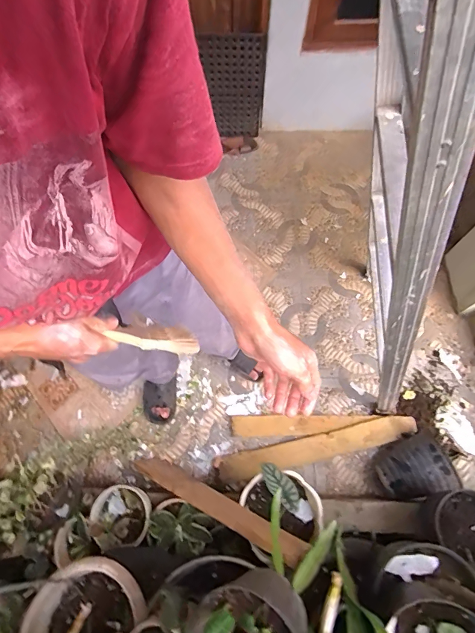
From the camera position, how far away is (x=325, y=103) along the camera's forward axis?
1.635 meters

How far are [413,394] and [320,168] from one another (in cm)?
104.7

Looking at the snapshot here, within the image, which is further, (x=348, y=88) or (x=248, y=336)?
(x=348, y=88)

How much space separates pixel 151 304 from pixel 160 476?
693mm

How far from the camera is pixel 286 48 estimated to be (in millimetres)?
1498

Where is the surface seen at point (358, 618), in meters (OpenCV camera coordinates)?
(0.211, 0.526, 0.724)

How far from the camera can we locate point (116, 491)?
1.047 metres

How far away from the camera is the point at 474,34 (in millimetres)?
251

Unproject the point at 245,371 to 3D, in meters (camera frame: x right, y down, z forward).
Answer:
(0.024, 0.187, 1.334)

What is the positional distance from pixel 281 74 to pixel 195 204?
1.588 meters

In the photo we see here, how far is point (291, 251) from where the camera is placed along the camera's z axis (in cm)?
158.2

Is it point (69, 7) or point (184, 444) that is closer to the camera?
point (69, 7)

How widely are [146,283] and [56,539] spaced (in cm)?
85.9

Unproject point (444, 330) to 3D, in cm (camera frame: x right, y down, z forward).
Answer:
(76.3, 4.4, 143.9)

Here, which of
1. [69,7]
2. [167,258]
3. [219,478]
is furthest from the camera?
[219,478]

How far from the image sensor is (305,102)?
166.7 cm

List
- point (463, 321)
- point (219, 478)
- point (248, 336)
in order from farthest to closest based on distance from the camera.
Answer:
point (463, 321) → point (219, 478) → point (248, 336)

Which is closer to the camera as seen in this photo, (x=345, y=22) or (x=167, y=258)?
(x=167, y=258)

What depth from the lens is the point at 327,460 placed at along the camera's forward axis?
49.50 inches

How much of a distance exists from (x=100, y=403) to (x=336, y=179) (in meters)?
1.375

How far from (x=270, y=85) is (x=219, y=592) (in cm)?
186.0

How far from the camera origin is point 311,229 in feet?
5.226

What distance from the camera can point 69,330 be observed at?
434 millimetres
